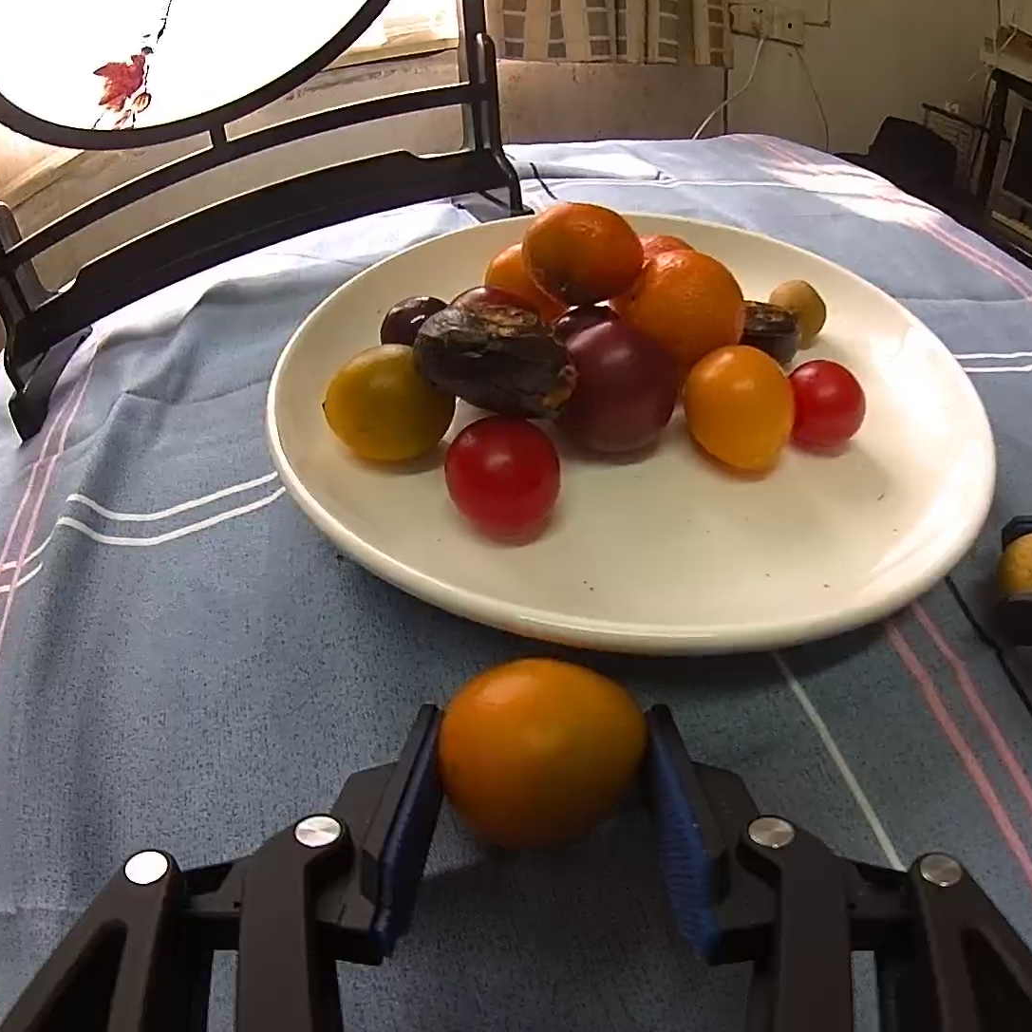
Measured in 3D, the distance from the white plate near x=664, y=551 to the red cherry tomato near x=500, y=460 is 0.051 m.
A grasp on the red cherry tomato near x=500, y=460 requires a jaw opening of about 0.032 m.
The real-world width of the small orange near x=542, y=743 is close to 0.038 m.
The depth of the white plate near x=664, y=551 is 0.158 m.
Seen from the camera, the small orange near x=542, y=743 lies at a depth of 0.097 m.
